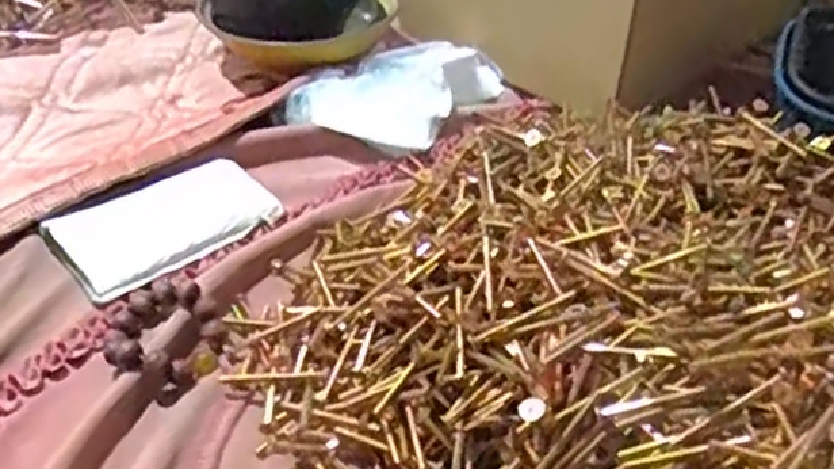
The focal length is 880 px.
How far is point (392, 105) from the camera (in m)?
0.80
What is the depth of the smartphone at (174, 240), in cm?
67.6
